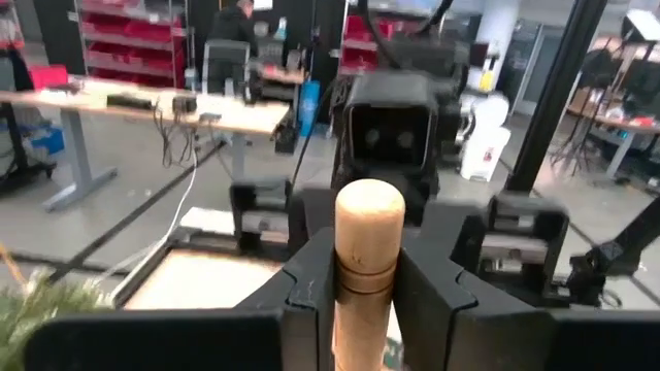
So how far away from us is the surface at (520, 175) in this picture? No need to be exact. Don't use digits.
sixty-six centimetres
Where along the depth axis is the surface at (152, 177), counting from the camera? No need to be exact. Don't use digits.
two hundred ninety-nine centimetres
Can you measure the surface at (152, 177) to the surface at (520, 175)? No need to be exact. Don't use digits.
three hundred seven centimetres
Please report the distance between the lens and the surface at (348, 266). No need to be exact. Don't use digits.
nine centimetres
